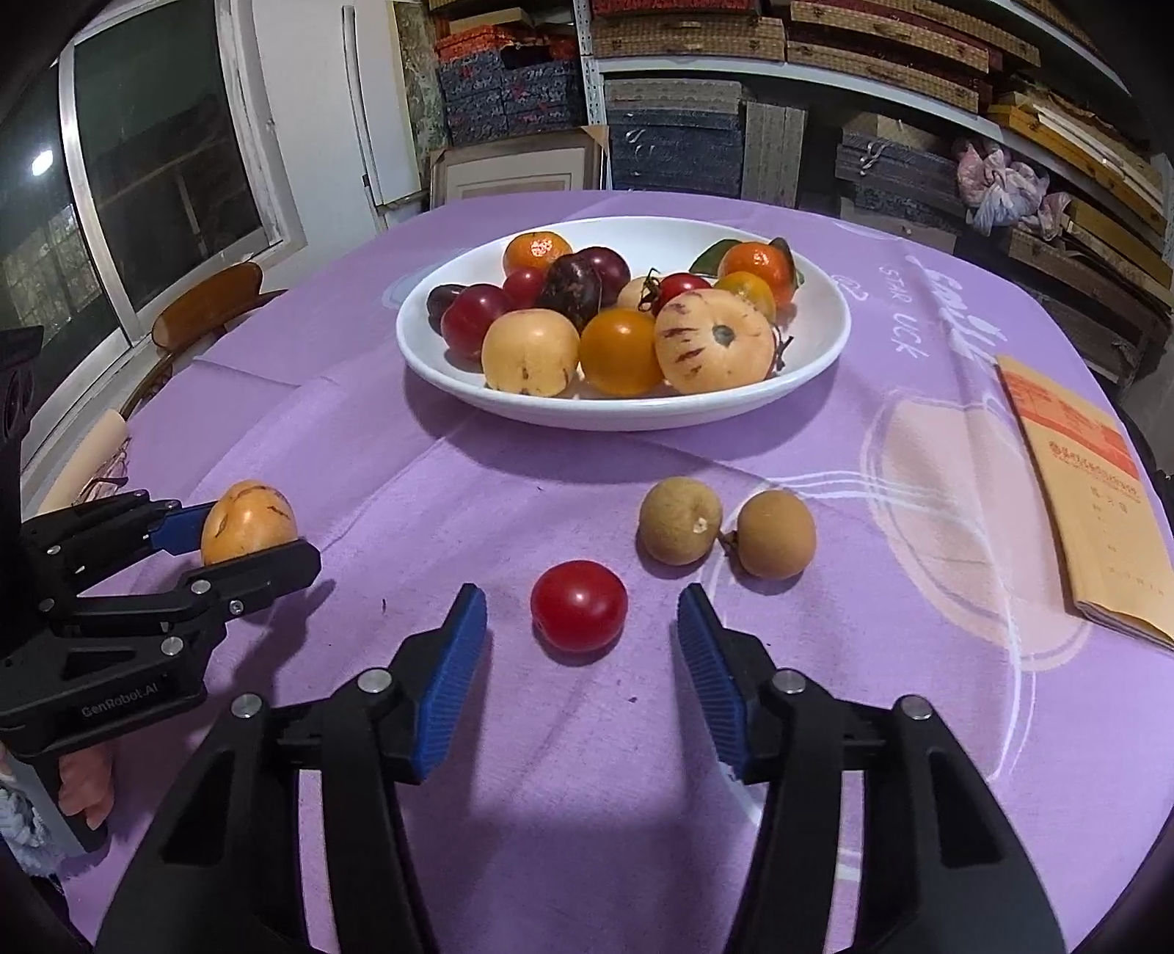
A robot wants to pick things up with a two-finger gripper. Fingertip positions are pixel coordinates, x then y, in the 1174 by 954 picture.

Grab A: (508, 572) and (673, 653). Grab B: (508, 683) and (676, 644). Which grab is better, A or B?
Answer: A

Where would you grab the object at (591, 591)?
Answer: [[502, 636], [661, 601]]

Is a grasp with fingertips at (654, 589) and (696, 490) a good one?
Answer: Yes

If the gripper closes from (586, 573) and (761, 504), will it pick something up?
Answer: No

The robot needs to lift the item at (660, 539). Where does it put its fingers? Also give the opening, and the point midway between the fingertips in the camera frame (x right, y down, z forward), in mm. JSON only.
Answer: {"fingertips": [[637, 484], [696, 605]], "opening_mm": 53, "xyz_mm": [28, 19, 149]}

